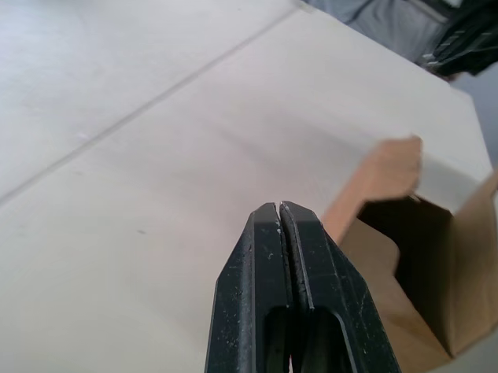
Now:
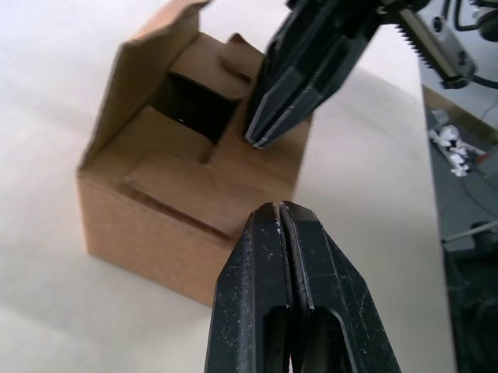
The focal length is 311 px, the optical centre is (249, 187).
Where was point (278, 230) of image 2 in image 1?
on the gripper
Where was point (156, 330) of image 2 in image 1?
out of view
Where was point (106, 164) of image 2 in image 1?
hidden
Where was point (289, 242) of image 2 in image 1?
on the gripper
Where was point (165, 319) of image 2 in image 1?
out of view
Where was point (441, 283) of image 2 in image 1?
out of view
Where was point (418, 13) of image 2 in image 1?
out of view
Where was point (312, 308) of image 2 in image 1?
on the gripper
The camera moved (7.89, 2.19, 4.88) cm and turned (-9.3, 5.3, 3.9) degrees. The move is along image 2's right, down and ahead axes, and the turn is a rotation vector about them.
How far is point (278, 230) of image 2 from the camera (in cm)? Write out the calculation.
Same point in image 1: it moves with the camera, so can't triangulate
Depth ~ 7.6 cm
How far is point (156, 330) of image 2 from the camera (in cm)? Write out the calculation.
Same point in image 1: out of view, so can't triangulate
Depth ~ 12.8 cm
